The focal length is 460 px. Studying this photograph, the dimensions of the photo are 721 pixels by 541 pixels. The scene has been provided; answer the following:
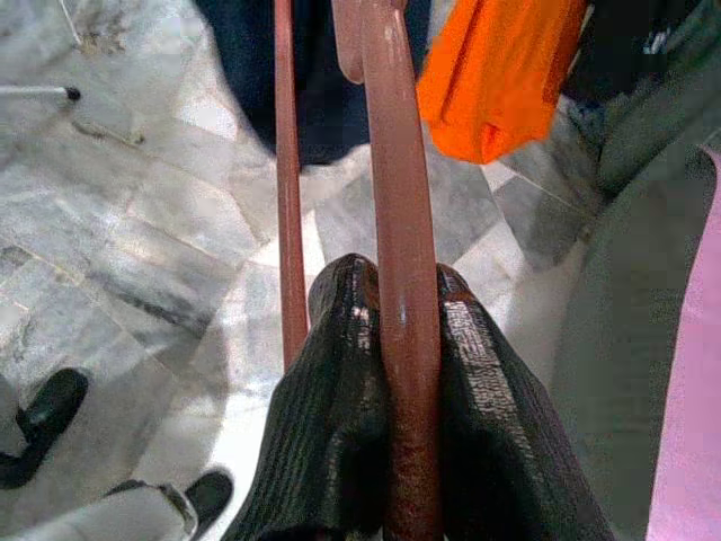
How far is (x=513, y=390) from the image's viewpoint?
2.40 inches

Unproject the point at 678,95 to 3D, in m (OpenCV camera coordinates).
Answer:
(0.596, -0.324, 0.853)

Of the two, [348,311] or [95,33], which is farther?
[95,33]

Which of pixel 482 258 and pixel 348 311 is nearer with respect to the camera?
pixel 348 311

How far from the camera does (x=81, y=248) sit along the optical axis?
0.865m

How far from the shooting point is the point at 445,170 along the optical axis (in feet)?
3.560

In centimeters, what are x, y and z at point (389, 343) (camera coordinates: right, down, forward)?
(0.4, 1.1, 6.7)

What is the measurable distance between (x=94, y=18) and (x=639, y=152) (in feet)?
4.195

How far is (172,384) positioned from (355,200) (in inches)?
20.34

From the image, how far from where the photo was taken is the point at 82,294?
2.719ft

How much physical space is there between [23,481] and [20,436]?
0.076 metres

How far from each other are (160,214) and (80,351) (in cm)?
29.3

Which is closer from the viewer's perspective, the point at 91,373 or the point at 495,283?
the point at 91,373

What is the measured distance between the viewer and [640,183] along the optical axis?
0.864 meters

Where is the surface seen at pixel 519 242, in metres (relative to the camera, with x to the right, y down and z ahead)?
(0.360, -0.057, 1.031)

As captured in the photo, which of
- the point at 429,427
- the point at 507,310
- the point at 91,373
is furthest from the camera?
the point at 507,310

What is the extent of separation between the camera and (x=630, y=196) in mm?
873

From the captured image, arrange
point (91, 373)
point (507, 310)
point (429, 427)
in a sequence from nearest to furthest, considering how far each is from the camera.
point (429, 427) → point (91, 373) → point (507, 310)

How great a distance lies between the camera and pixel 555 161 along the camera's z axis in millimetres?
1159

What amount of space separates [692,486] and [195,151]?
0.995 m

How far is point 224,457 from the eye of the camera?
29.83 inches

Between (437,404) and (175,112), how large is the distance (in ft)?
3.656

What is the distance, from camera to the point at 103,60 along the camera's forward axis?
1052 millimetres
